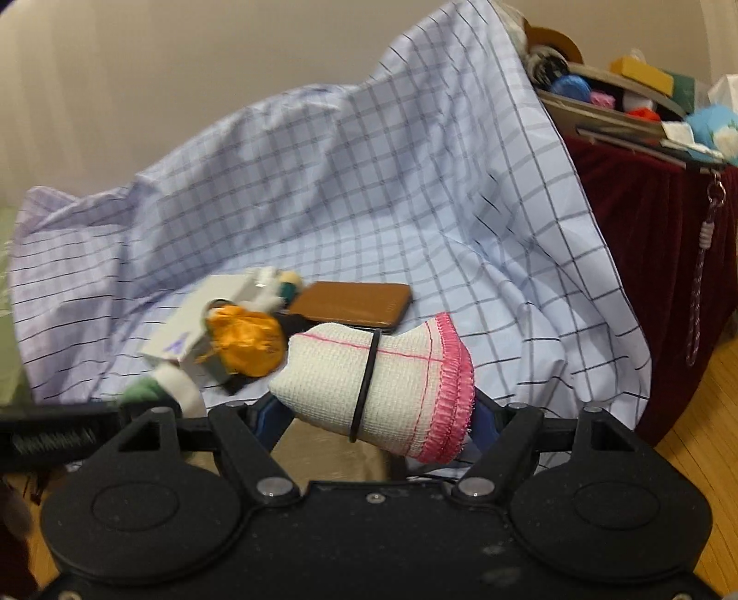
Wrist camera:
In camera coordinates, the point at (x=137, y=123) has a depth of 48.1 centimeters.
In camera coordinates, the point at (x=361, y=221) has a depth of 58.4 centimeters.
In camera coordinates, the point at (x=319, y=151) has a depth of 54.1 centimeters.
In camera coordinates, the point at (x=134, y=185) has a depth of 53.6 centimeters.
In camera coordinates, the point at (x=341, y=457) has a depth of 29.9 centimeters.
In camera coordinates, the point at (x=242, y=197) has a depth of 57.2 centimeters.
